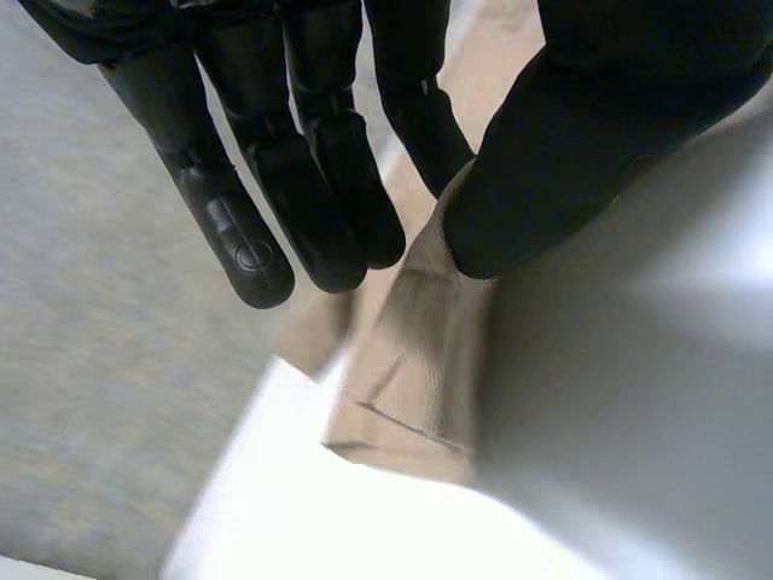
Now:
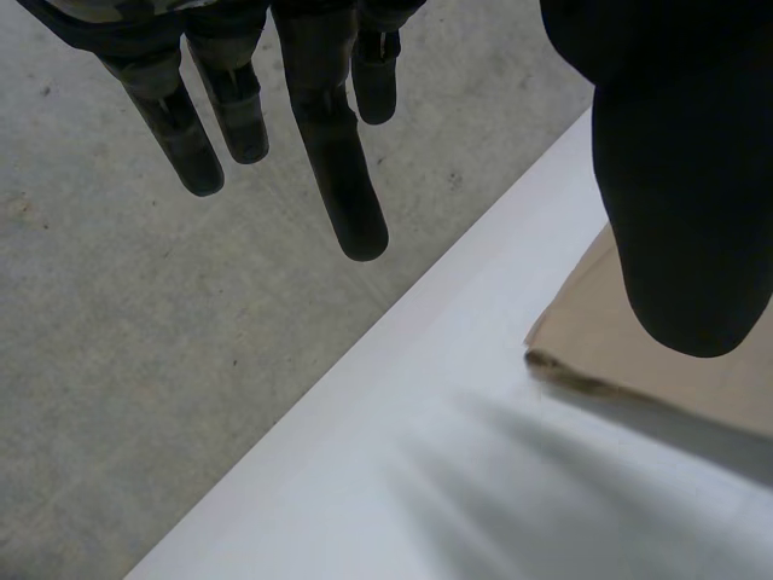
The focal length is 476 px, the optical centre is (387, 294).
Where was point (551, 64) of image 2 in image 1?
out of view
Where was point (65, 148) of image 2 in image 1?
out of view
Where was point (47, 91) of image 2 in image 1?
out of view
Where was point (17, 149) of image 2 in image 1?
out of view
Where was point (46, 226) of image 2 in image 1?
out of view
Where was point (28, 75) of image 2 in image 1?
out of view
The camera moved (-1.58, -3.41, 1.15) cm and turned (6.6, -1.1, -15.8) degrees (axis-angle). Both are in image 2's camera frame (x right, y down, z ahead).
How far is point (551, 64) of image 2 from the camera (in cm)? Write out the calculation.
In image 1: out of view, so can't triangulate
Depth ≈ 78.1 cm
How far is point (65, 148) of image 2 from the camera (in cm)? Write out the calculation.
In image 1: out of view, so can't triangulate
Depth ≈ 56.4 cm
